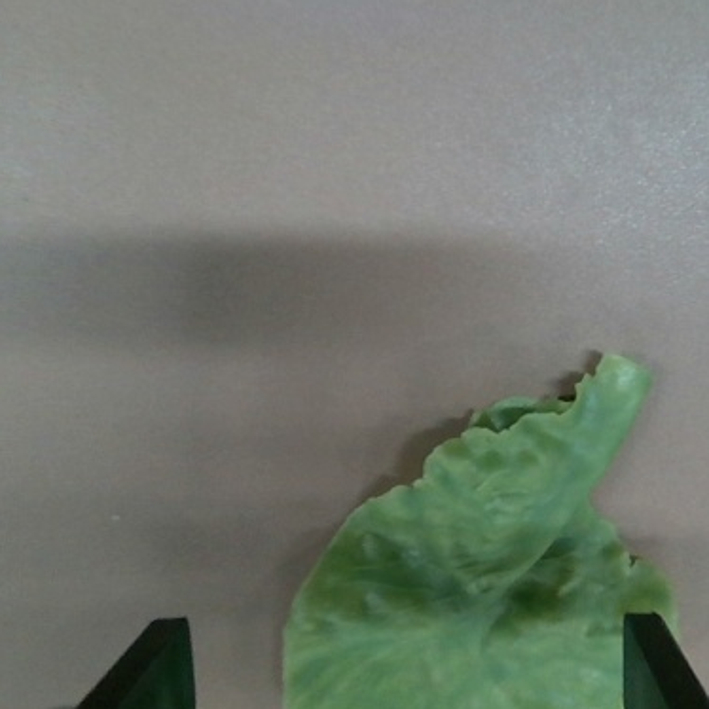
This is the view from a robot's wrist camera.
How should the TCP move vertically in its camera image, up or down, to point straight at the leaf at pixel (472, 632)? Answer: Down
Should the TCP slide left or right to align with the leaf at pixel (472, 632)? Answer: Right
Tell me the along-axis distance from the gripper's tips to the leaf at pixel (472, 632). Answer: About 0.044 m
